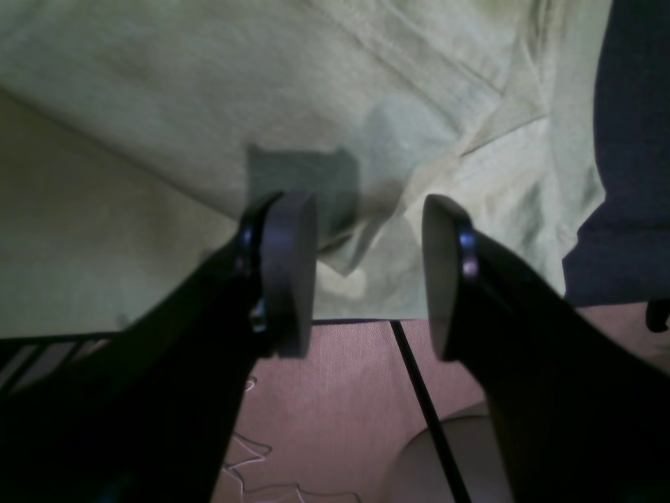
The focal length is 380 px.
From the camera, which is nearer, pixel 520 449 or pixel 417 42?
pixel 520 449

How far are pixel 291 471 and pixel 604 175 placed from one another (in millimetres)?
1374

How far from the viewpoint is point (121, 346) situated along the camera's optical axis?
0.064 meters

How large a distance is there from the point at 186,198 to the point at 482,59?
5.01 inches

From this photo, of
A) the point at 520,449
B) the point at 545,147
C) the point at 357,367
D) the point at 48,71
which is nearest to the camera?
the point at 520,449

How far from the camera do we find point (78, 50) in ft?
0.400

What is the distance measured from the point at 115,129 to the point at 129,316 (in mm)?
88

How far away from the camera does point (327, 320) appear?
19.8cm

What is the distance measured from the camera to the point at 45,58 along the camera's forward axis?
12.0 cm

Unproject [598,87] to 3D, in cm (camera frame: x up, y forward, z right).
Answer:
(7.3, 16.2, 11.8)

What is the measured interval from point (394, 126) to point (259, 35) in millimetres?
54

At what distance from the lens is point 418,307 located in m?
0.200

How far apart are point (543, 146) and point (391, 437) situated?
130.2cm

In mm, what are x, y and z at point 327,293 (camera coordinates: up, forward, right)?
(-21, 191, -3)

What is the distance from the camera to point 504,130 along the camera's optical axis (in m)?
0.159

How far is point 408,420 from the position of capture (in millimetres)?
1250

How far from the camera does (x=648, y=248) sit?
0.202 m

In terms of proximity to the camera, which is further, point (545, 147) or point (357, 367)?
point (357, 367)

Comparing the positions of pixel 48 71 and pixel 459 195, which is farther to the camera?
pixel 459 195

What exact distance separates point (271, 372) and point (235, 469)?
0.410 meters

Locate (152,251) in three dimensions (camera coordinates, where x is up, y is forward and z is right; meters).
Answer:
(0.000, 0.172, -0.078)

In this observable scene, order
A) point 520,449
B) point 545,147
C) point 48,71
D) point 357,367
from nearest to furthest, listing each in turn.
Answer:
point 520,449
point 48,71
point 545,147
point 357,367

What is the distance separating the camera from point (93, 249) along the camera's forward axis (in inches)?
6.65
